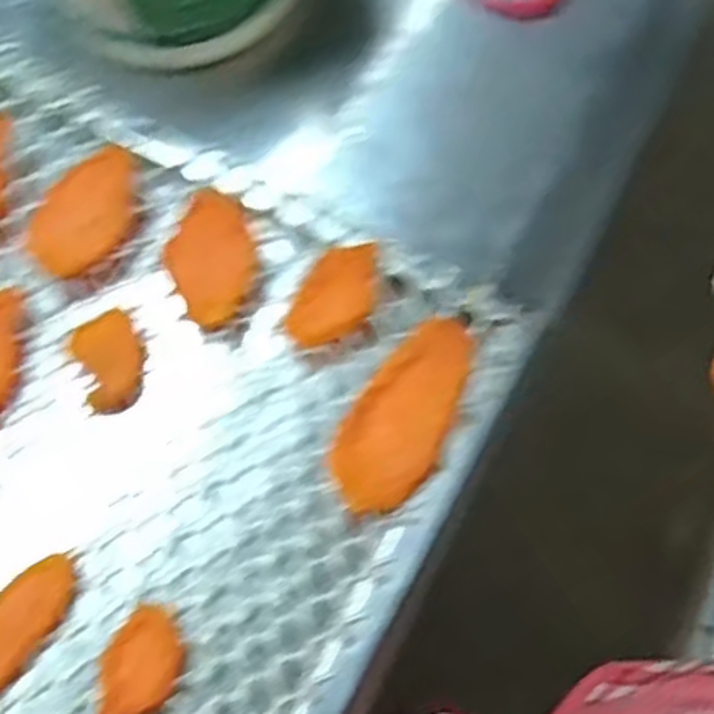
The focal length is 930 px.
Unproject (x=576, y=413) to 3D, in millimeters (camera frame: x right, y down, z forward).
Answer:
(290, 75, 1229)

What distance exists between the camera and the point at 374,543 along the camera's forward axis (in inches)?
19.13

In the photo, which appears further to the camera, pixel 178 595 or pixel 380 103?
pixel 380 103

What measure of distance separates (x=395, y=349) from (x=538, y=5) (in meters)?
0.259

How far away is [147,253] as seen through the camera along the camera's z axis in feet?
1.776

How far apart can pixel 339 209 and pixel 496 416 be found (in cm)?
15.6

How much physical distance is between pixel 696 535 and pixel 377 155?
2.806 feet

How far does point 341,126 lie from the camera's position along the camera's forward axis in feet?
1.940

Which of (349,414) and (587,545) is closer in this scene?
(349,414)

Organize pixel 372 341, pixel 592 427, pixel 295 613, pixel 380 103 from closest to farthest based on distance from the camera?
pixel 295 613 < pixel 372 341 < pixel 380 103 < pixel 592 427

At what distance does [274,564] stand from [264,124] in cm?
27.0

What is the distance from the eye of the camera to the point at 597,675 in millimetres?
717

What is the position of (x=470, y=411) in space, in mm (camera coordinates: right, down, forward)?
(62, 30, 507)

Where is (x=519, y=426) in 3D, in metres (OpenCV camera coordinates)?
(0.217, 0.093, 1.245)

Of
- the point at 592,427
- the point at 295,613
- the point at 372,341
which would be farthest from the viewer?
the point at 592,427

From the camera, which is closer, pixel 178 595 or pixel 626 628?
pixel 178 595

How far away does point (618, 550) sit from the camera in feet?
4.052

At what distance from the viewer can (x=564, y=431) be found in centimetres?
123.3

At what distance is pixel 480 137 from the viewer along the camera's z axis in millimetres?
587

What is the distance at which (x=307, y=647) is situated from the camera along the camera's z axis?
47.1cm

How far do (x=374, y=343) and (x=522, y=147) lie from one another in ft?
0.525

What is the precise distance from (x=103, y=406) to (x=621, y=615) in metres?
0.935

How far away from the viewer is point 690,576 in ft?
4.027
